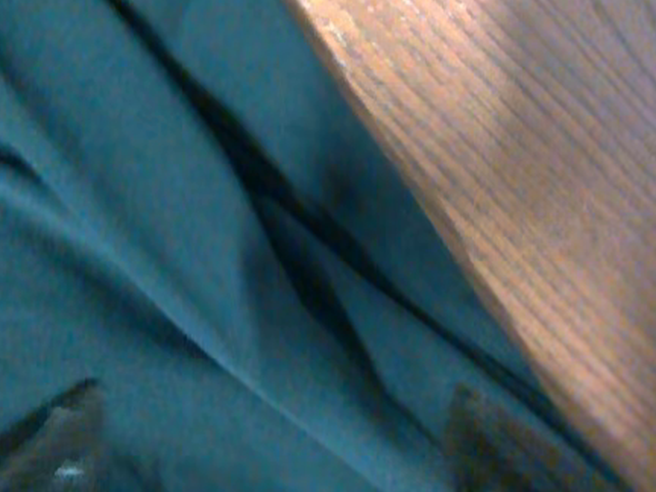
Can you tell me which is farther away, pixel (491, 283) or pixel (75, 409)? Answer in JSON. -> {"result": "pixel (491, 283)"}
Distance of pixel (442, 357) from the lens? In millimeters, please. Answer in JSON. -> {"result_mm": 183}
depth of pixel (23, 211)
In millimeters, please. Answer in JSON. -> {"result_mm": 148}
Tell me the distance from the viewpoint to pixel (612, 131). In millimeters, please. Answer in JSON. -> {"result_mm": 194}
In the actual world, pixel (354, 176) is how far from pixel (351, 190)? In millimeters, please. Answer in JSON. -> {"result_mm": 5}
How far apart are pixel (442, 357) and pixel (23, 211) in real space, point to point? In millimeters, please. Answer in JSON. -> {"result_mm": 152}
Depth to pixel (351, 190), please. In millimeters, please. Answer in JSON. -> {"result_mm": 178}
